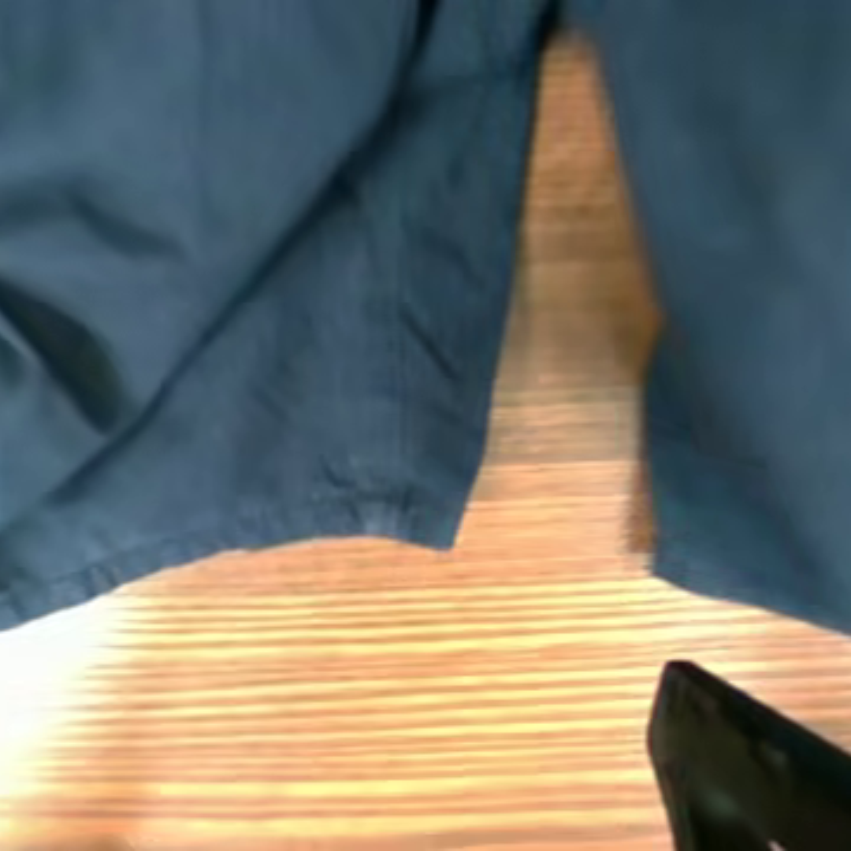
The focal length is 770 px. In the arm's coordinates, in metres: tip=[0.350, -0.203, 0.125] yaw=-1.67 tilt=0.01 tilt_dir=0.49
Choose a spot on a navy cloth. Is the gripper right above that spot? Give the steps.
Navy cloth: at (36, 268)
Going straight down, the gripper lands at: (314, 337)
Gap right in the picture ≈ -0.071 m
Gap up in the picture ≈ 0.024 m
Picture right, in the arm's axes = (cos(yaw), sin(yaw)) = (cos(-1.67), sin(-1.67)) = (-0.099, -0.995)
Picture up, in the arm's axes = (-sin(yaw), cos(yaw)) = (0.995, -0.099)
Move = gap right * picture right + gap up * picture up = -0.071 * (-0.099, -0.995) + 0.024 * (0.995, -0.099) = (0.031, 0.068) m
New position = tip + move = (0.350, -0.203) + (0.031, 0.068) = (0.381, -0.135) m
Length of the move = sqrt(0.031^2 + 0.068^2) = 0.075 m
Lined up (within 0.02 m)? 0.075 >= 0.02, so no
